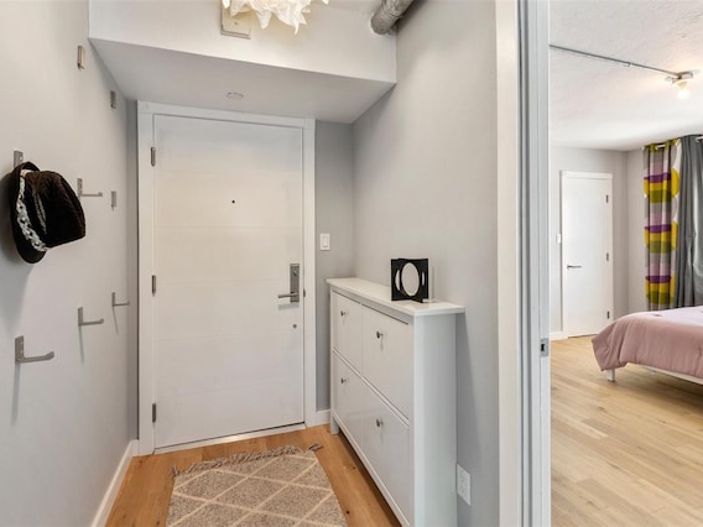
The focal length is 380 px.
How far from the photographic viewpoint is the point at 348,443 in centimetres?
248

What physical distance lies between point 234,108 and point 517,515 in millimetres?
2581

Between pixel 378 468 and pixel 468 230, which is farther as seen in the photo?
pixel 378 468

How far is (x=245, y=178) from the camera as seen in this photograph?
8.54 feet

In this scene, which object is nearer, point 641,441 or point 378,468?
point 378,468

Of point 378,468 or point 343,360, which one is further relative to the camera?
point 343,360

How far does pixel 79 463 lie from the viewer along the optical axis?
5.05 ft

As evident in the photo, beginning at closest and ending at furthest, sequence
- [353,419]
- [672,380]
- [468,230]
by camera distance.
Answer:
[468,230] → [353,419] → [672,380]

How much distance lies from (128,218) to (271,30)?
1387mm

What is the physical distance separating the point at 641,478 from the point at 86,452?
2.74 metres

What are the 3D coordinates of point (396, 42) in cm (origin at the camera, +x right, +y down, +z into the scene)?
(25, -123, 213)

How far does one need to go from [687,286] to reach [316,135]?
4459 mm

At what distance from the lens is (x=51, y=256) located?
1295 millimetres

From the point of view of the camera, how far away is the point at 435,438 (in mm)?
1560

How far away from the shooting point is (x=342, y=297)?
238 cm

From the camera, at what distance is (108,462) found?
192 centimetres

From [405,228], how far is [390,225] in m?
0.19

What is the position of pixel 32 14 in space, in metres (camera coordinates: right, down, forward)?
(-0.96, -0.75, 1.16)

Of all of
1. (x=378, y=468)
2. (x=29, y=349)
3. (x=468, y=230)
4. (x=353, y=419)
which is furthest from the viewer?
(x=353, y=419)

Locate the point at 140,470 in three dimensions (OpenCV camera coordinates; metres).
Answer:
(-1.22, 1.20, 2.22)

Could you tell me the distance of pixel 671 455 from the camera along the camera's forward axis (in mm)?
2274

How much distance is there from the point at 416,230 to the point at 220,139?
1494 millimetres

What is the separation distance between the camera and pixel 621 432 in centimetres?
258
